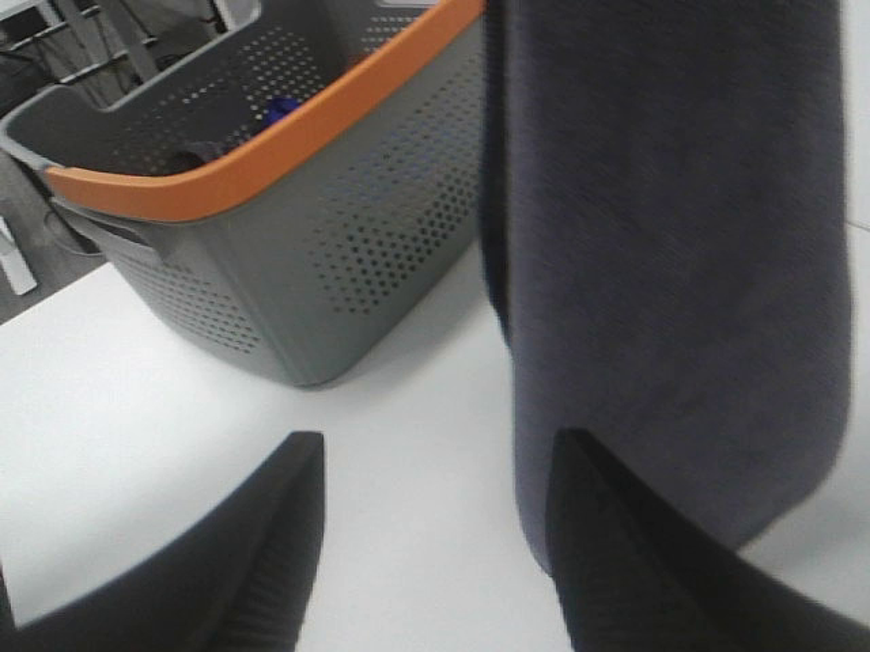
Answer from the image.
Which side of the fingers is the grey perforated basket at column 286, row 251 on, and how far over (inches)? A rough figure will do. Use a full sentence. Centering the tool tip on the grey perforated basket calls for a sideways translation of 3 inches left.
Determine if the end effector, advanced 24 inches along its pointing direction, would still be short of the grey perforated basket. Return a boolean. False
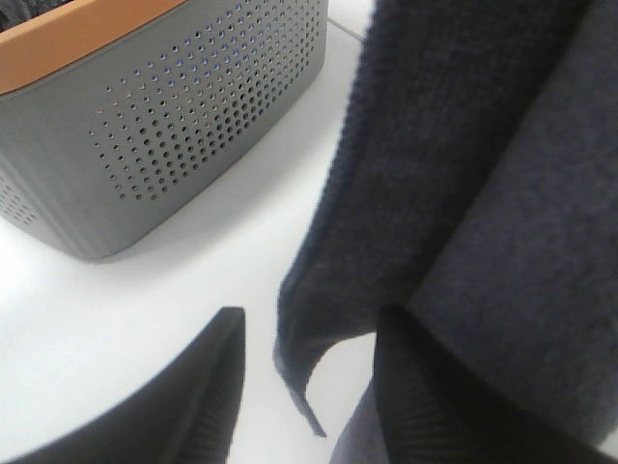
Which side of the fingers is the grey perforated basket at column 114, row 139 on, and how far over (inches)? A rough figure will do. Use a full sentence. Centering the tool tip on the grey perforated basket calls for a sideways translation of 5 inches left.
Determine if the end effector, advanced 20 inches along its pointing direction, would still be short of the grey perforated basket. Return a boolean. False
